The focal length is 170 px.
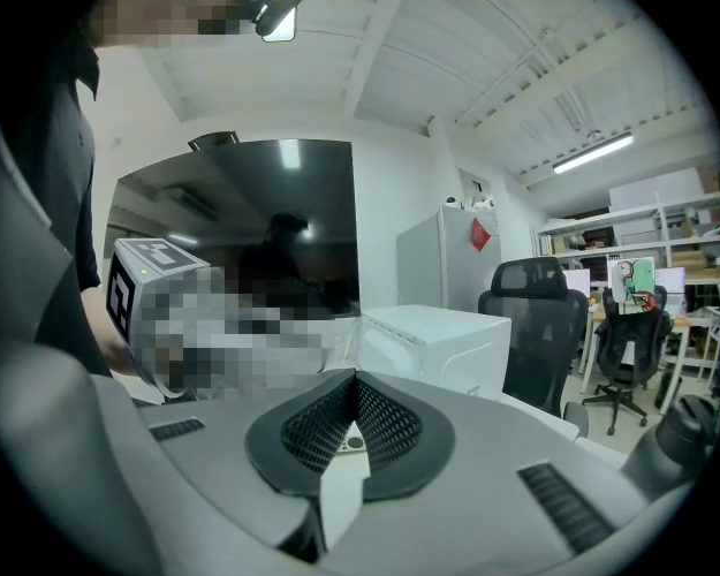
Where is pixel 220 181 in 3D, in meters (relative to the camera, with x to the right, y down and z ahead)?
(-0.531, -0.402, 0.488)

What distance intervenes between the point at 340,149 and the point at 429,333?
2.406 feet

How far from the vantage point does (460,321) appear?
403 mm

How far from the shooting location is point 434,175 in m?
1.468

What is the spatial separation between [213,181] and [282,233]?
1.236ft

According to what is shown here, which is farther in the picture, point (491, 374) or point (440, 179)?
point (440, 179)

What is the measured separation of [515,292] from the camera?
2.123 ft

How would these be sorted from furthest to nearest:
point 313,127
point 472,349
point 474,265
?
point 313,127, point 474,265, point 472,349

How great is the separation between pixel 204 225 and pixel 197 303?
0.614m

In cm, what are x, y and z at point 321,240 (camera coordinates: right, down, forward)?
(-13.1, -16.5, 57.9)

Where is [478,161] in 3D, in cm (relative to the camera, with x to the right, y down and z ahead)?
(127.2, -134.0, 138.5)

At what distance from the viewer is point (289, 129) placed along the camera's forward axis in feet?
3.644

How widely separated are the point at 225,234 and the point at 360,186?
109.8 cm

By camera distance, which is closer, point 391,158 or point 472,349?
point 472,349

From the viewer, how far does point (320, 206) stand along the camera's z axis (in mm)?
576

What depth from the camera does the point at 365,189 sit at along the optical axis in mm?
1281

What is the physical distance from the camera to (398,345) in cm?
37.9

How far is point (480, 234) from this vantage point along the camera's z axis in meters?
0.865

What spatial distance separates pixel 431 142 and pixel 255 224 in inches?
78.35

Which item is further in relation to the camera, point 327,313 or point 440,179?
point 440,179

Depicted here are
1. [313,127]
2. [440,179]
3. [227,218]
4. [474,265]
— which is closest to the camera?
[227,218]

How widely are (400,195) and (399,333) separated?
135.0 cm

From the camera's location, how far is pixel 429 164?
145.1 centimetres
